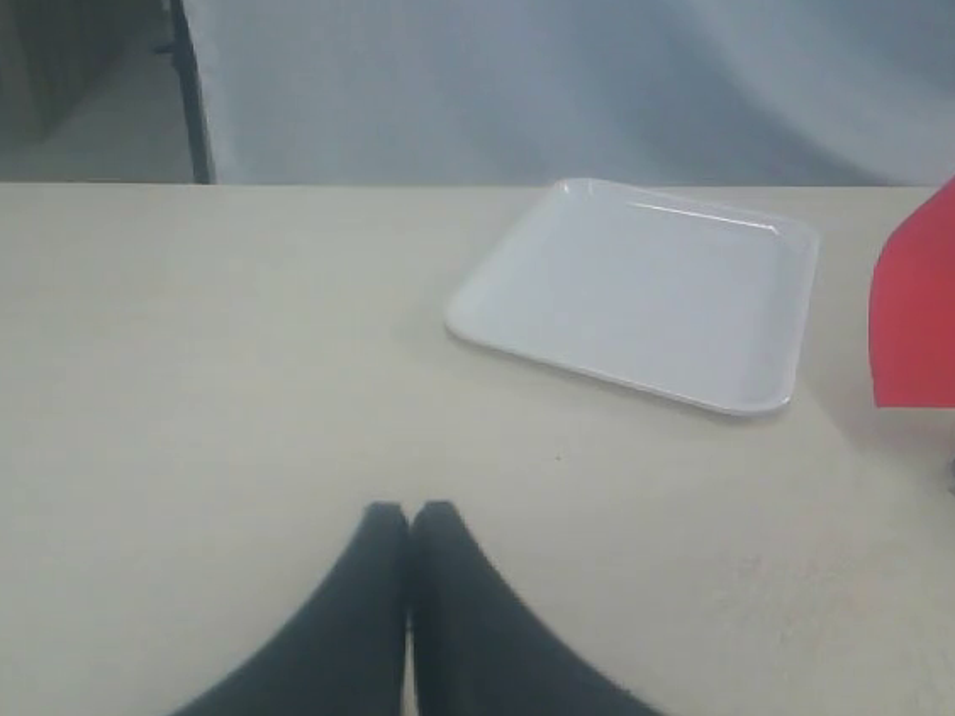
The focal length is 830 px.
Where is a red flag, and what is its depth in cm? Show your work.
Location: (925, 319)
Opposite edges: (915, 211), (915, 406)
Apparent span = 406 − 211 = 195 px
Real span ≈ 9.1 cm
Distance = focal length × real span ÷ apparent span = 830 × 9.1 ÷ 195 = 38.7 cm
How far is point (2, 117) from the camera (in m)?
2.511
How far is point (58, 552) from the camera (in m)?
0.354
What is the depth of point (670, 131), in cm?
83.7
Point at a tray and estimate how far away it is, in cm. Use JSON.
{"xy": [638, 290], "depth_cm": 53.1}
